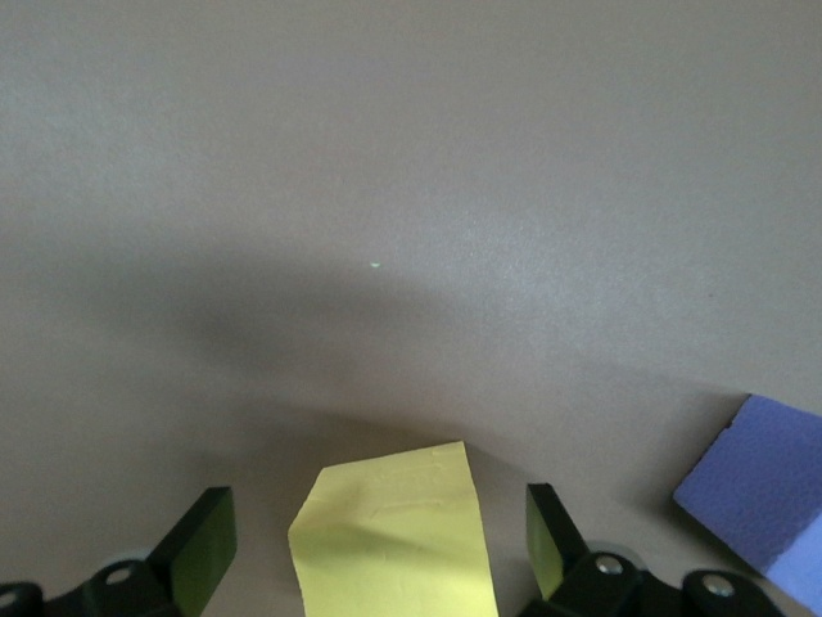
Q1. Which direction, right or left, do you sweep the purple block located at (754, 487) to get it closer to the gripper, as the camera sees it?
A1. left

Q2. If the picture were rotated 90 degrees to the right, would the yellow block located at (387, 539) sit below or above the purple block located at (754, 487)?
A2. above

